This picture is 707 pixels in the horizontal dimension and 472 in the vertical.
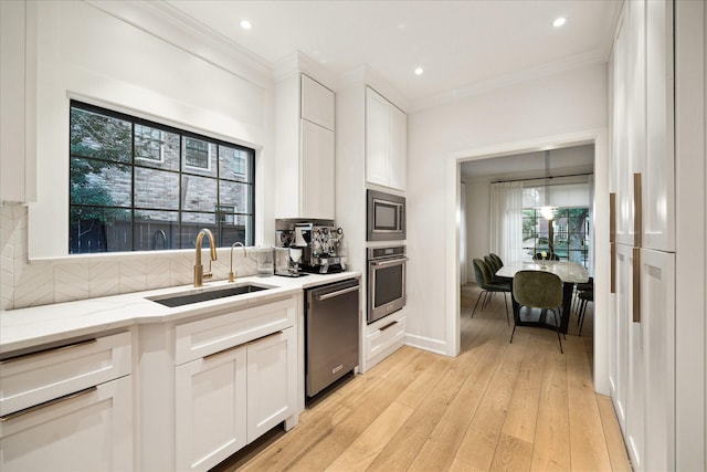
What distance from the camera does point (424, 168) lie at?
130 inches

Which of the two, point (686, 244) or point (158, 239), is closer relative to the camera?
point (686, 244)

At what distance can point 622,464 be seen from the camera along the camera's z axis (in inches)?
64.2

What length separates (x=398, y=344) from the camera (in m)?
3.27

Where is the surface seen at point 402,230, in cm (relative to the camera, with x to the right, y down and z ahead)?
(56, -6, 332)

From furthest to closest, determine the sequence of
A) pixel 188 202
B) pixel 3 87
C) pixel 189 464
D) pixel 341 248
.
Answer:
pixel 341 248 → pixel 188 202 → pixel 189 464 → pixel 3 87

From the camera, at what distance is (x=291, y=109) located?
8.43 feet

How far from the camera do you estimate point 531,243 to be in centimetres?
702

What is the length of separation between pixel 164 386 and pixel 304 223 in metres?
1.67

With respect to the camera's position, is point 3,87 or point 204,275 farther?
point 204,275

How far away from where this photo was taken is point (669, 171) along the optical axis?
1021 millimetres

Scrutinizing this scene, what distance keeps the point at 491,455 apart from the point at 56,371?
7.11 ft

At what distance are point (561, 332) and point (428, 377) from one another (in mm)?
2207

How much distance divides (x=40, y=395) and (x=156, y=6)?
2.20 metres

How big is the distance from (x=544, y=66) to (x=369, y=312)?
270 cm

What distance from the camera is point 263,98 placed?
2605 millimetres

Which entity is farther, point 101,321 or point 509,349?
point 509,349

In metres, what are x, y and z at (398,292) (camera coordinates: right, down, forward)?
(0.49, 0.62, 3.21)

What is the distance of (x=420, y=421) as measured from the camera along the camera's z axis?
2043 mm

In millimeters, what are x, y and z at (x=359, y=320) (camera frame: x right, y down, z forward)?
(56, 767, 2684)

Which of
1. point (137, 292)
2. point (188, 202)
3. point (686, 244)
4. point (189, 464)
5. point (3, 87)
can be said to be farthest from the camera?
point (188, 202)

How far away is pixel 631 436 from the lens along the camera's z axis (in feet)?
5.21

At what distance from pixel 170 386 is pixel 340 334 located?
1283 millimetres
